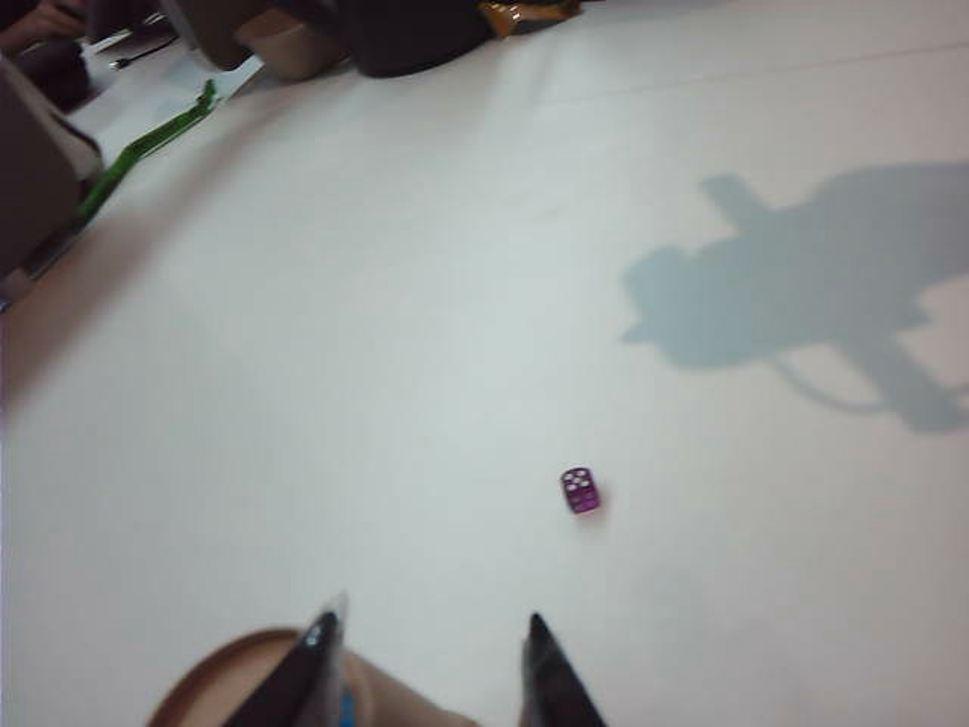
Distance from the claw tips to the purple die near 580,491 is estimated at 16.1 centimetres.
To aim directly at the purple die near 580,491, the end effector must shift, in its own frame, down.
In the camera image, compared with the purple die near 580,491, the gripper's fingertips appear lower.
